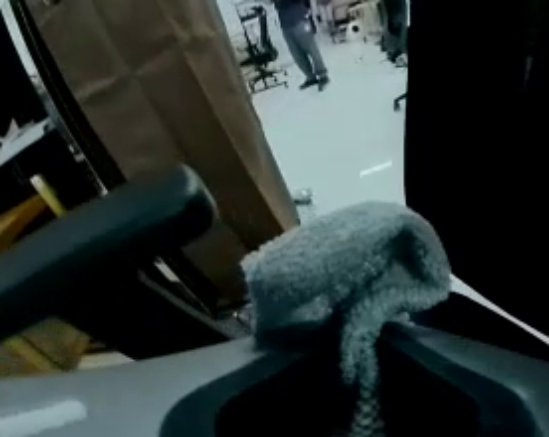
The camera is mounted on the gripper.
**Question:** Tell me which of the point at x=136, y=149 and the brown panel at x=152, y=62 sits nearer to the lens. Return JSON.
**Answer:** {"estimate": "brown panel at x=152, y=62"}

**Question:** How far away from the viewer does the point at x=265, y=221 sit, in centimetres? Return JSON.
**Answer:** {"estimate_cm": 74.0}

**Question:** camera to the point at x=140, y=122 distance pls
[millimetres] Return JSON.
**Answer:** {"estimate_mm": 589}

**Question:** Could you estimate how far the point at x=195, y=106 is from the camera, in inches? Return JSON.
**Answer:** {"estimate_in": 23.0}

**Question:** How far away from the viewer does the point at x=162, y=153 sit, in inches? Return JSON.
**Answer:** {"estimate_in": 25.0}

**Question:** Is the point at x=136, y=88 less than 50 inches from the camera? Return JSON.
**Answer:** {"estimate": true}

